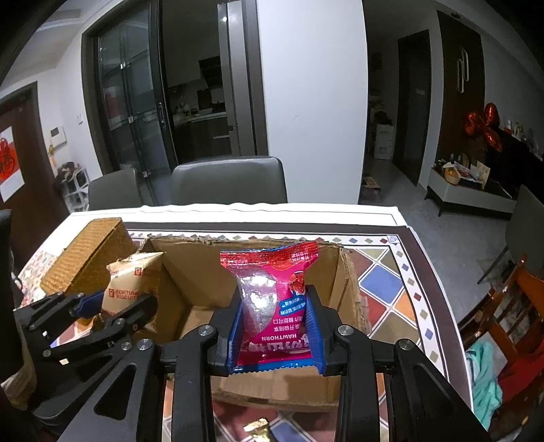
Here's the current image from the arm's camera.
Need depth of the Hawthorn packet at x=272, y=289 from the camera. Use cm. Its depth is about 10.8 cm.
What depth would a depth sensor at the camera report for the point at x=390, y=227, in cm? The depth is 45.6 cm.
From where the camera stands, is the point at x=101, y=188 or the point at x=310, y=271 closer? The point at x=310, y=271 is closest.
Is the point at x=431, y=162 nearer the camera than the point at x=153, y=247, or is it the reverse? The point at x=153, y=247, it seems.
Tell me how far into the scene the point at x=299, y=192 sits, measured from the camera. Use cm. Roughly 137.5 cm.
